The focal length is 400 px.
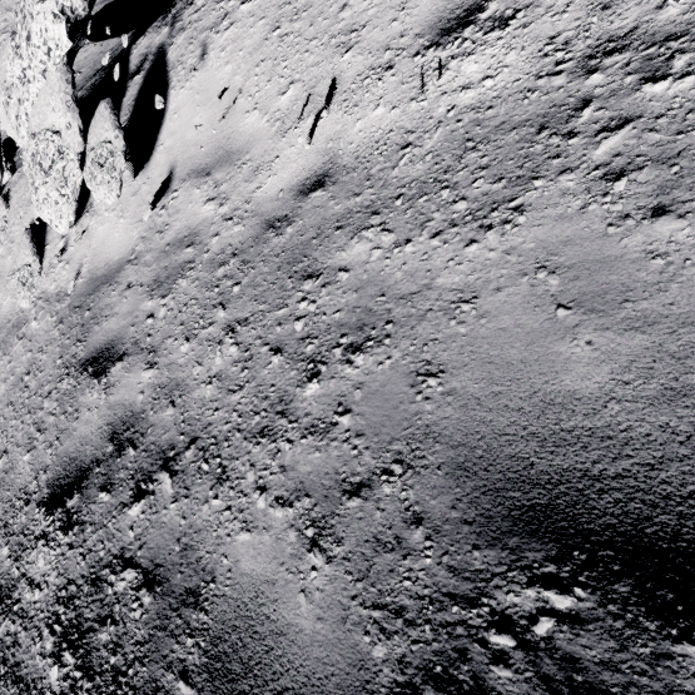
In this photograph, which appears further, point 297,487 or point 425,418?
point 297,487

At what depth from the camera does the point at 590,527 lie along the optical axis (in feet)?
4.03

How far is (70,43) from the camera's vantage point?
14.6ft

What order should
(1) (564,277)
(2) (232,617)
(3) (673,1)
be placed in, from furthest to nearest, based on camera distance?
(3) (673,1) > (2) (232,617) > (1) (564,277)

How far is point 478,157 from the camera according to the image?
7.02 ft

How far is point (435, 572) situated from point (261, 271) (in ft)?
6.78

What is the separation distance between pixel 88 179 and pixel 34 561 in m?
3.46

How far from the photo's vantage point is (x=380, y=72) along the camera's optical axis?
2.81 meters

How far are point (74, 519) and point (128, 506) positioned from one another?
0.55m

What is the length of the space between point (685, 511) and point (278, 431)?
5.23ft

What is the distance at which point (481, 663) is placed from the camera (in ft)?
4.01

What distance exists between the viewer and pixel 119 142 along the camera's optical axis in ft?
12.6

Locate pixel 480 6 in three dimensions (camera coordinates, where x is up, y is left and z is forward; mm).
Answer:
(2110, -823, 2491)

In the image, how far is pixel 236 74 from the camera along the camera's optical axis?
12.6 feet

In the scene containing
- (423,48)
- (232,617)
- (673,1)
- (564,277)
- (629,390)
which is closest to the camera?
(629,390)

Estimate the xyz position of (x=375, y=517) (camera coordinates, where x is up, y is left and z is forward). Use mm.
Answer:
(-678, -110, 1589)

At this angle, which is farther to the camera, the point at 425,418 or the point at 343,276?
the point at 343,276

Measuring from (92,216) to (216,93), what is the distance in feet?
6.84

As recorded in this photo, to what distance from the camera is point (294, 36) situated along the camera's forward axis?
3485mm

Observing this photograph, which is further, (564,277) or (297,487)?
(297,487)

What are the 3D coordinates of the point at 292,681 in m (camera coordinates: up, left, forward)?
(-1.24, 0.20, 1.48)

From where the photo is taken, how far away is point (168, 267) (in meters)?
3.46

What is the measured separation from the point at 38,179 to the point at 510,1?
5.03 m
